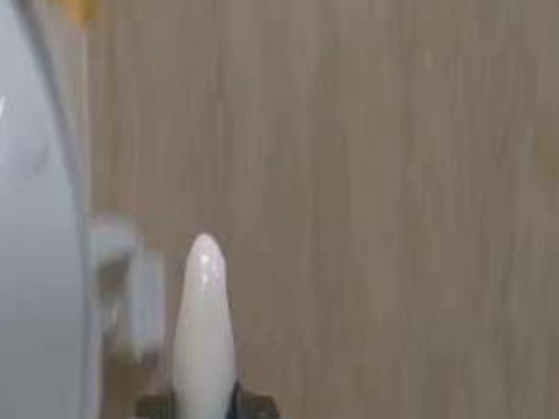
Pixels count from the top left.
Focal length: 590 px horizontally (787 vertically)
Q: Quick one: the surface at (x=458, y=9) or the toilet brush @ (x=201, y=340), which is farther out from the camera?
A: the surface at (x=458, y=9)
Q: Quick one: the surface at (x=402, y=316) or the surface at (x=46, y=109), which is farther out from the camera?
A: the surface at (x=402, y=316)
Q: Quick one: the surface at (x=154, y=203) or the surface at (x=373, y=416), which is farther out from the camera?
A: the surface at (x=154, y=203)
